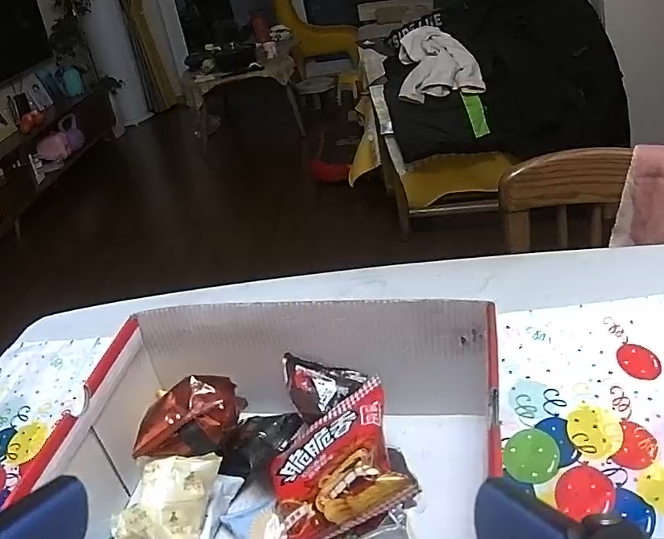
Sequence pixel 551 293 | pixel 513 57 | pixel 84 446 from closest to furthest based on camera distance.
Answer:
pixel 84 446
pixel 551 293
pixel 513 57

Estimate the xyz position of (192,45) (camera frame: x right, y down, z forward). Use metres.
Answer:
(-1.128, -1.909, 4.700)

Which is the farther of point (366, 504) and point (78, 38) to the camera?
point (78, 38)

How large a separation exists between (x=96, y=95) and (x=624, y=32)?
11.889 feet

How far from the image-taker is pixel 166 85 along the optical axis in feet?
15.375

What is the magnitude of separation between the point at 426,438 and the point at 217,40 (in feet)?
15.744

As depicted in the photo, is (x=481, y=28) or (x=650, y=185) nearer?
(x=650, y=185)

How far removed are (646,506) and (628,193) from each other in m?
0.566

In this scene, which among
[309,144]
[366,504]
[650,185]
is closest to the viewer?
[366,504]

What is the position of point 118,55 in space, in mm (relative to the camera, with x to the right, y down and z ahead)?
(-1642, -1737, 4333)

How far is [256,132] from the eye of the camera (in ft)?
12.105

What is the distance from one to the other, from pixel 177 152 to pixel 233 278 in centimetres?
179.2

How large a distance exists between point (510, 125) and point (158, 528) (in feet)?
5.890

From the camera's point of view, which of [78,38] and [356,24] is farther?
[356,24]

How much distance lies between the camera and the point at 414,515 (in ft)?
1.246

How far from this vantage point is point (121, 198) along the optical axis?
317.5cm

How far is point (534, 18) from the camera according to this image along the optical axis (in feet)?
5.822

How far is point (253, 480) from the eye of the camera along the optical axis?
42.7 centimetres

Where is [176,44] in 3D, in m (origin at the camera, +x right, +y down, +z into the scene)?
(-1.261, -1.920, 4.676)

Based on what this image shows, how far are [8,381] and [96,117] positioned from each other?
3969 millimetres

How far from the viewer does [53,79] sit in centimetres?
388.6

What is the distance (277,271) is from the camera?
7.033ft

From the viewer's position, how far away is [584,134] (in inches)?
73.36
